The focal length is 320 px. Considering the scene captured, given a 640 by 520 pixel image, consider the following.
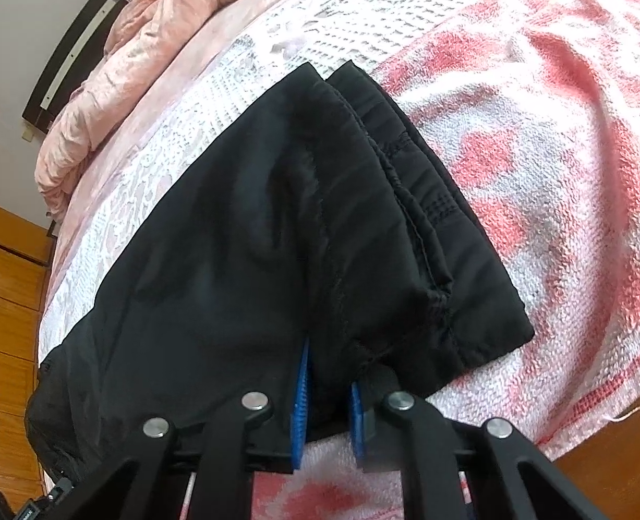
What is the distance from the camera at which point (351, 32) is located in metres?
0.232

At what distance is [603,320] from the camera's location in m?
0.078

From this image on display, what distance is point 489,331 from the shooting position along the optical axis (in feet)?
0.328

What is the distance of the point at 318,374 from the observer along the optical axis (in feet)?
0.370

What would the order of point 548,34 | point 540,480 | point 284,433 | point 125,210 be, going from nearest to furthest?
point 540,480
point 284,433
point 548,34
point 125,210

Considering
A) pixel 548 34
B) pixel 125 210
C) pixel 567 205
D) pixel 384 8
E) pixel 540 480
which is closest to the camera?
pixel 540 480

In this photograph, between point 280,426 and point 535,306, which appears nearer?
point 280,426

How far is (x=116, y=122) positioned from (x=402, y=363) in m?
1.088

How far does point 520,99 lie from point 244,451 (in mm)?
186

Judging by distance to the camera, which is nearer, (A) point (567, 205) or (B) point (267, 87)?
(A) point (567, 205)

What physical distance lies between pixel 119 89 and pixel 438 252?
1.016 m

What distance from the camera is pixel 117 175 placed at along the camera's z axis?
50.4 cm

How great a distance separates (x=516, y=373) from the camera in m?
0.095

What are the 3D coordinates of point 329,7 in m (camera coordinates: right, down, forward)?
(0.008, -0.282, 0.278)

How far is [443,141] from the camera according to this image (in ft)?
0.483

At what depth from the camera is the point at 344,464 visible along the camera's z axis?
4.55 inches

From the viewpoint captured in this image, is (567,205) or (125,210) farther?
(125,210)

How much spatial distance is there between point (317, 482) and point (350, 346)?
0.071m

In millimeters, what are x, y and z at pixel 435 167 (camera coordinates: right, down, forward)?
(52, -42, 135)

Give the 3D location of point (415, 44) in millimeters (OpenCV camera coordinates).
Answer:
(66, -151, 181)

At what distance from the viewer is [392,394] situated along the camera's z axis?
0.273 feet
